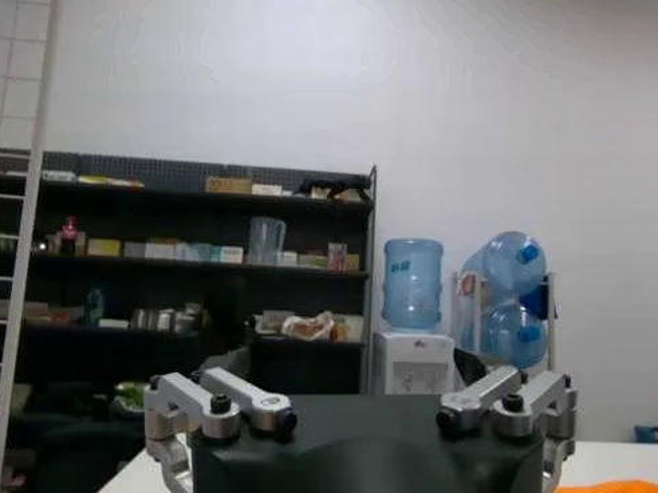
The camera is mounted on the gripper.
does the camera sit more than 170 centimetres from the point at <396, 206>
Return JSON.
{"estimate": true}

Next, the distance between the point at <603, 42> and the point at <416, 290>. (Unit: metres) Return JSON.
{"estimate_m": 1.841}

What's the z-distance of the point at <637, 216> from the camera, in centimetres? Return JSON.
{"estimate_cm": 235.5}

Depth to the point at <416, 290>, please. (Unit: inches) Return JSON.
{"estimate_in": 76.1}

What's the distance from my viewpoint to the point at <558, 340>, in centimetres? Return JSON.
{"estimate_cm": 225.9}

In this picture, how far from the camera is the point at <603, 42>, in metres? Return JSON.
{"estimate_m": 2.445}

